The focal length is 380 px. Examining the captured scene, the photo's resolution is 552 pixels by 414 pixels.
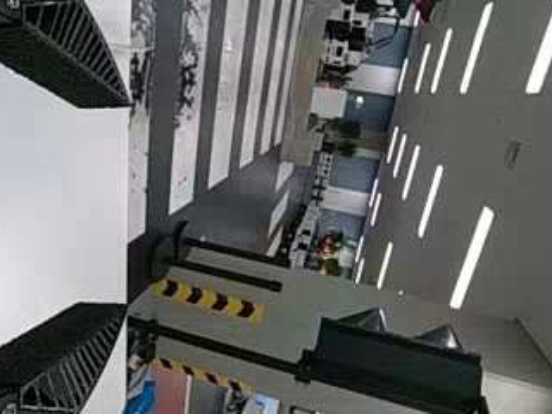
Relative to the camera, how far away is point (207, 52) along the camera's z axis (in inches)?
105.92

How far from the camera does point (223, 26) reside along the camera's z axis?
9.414 ft

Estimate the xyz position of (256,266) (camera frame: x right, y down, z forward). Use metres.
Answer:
(-0.182, 0.530, 3.330)

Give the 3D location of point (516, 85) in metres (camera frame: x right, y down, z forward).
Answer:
(2.497, -1.268, 3.949)

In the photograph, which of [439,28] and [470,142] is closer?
[470,142]

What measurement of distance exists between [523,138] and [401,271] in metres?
4.152

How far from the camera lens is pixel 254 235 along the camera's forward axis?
19.357 feet

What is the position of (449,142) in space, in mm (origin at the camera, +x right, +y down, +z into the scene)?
(2744, -1030, 6025)

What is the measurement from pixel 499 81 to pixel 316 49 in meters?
3.659

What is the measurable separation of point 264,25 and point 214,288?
2.812 m

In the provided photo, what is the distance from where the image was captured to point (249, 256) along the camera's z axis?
9.511ft

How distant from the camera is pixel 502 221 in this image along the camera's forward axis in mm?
3591

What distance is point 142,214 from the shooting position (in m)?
2.261

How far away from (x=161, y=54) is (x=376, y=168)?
12.907 metres

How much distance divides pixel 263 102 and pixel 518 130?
2.721 metres

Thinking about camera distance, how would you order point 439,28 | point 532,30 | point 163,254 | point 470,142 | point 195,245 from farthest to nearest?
point 439,28, point 470,142, point 532,30, point 195,245, point 163,254

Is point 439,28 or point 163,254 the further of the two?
point 439,28

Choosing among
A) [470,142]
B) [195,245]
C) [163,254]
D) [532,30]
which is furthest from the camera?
[470,142]

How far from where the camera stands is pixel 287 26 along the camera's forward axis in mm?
4966

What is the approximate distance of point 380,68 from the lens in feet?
44.225

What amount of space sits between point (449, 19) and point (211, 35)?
7172 mm

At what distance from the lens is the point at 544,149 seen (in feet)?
10.336

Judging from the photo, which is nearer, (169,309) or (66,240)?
(66,240)
